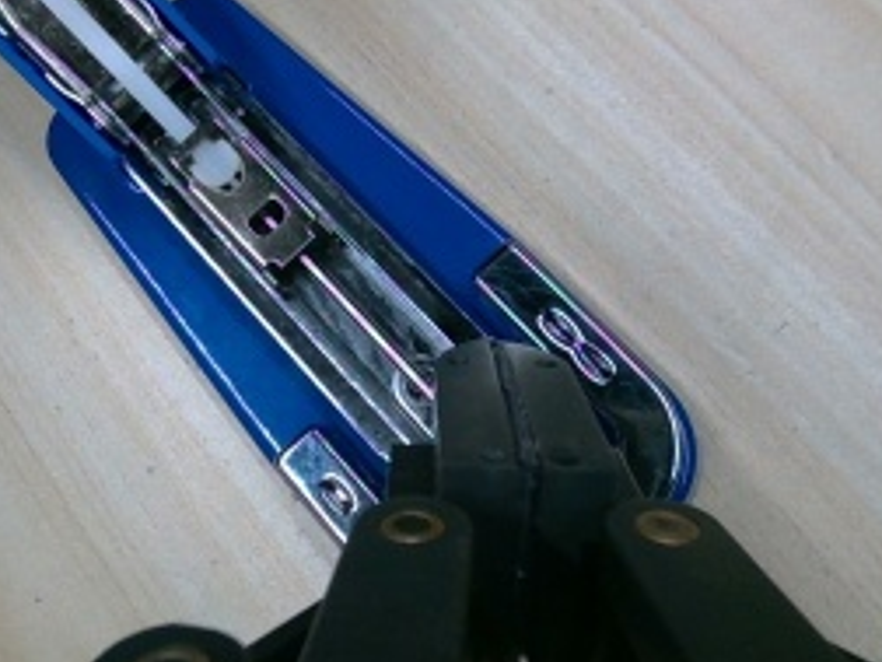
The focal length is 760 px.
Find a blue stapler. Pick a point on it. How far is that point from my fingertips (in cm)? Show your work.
Where the fingertips would meet: pixel (488, 418), depth: about 11.2 cm
Blue stapler: pixel (320, 264), depth: about 13.0 cm
Ahead = object depth - fingertip depth = 13.0 - 11.2 = 1.8 cm
Right of the fingertips: about -2.7 cm
Down from the fingertips: about -2.5 cm
Distance = sqrt(ahead^2 + right^2 + down^2) = sqrt(1.8^2 + (-2.7)^2 + (-2.5)^2) = 4.1 cm
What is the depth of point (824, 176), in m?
0.133
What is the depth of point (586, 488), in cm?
7.8
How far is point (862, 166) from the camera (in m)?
0.133
